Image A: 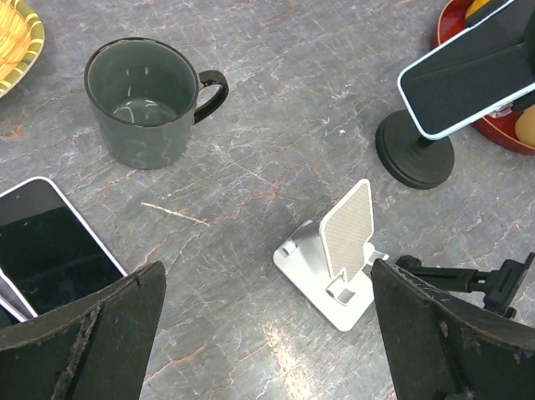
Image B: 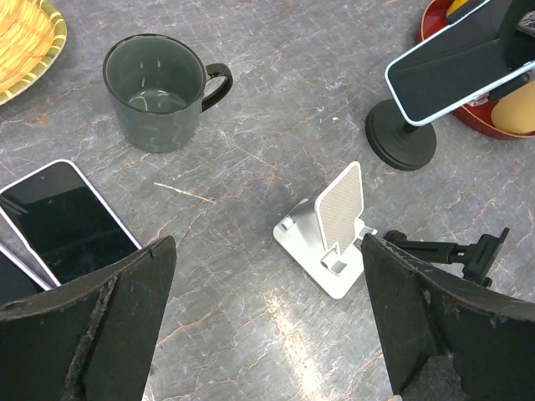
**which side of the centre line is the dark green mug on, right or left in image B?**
left

